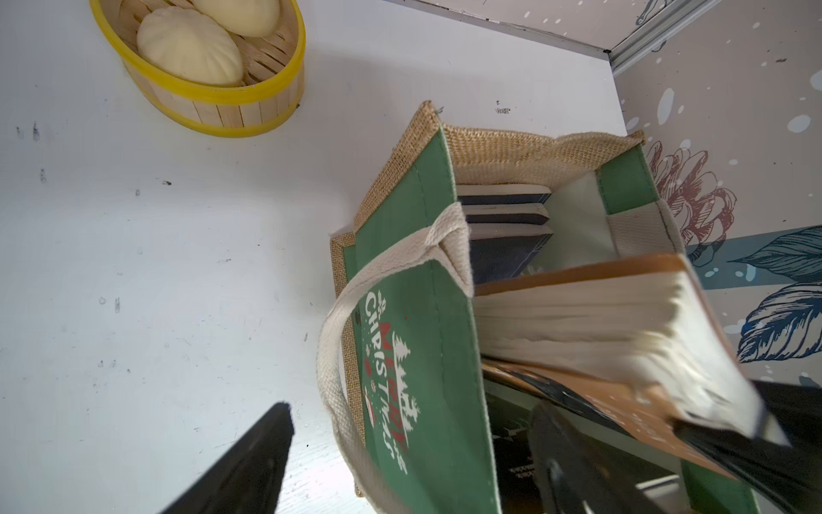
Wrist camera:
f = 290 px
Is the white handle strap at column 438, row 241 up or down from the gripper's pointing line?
Up

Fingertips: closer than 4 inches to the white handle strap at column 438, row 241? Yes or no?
Yes

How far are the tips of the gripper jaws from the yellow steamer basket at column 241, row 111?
11.8 inches

